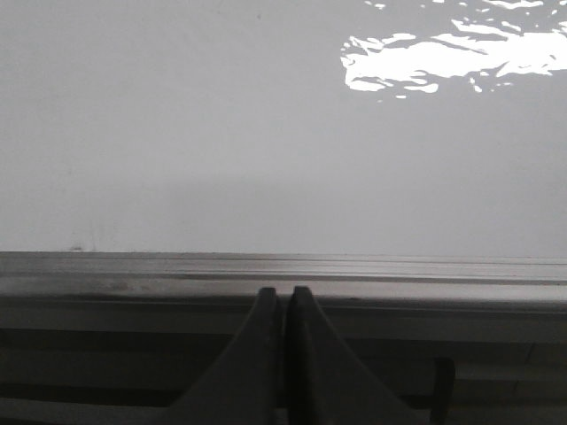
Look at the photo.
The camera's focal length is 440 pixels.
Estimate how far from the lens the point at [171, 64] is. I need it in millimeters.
213 mm
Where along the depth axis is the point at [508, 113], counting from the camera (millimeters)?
191 mm
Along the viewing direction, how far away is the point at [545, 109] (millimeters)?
189 mm
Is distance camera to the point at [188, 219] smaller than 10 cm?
No
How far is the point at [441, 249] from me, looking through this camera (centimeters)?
18.6 cm
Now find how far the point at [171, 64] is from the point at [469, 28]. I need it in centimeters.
13.9 cm
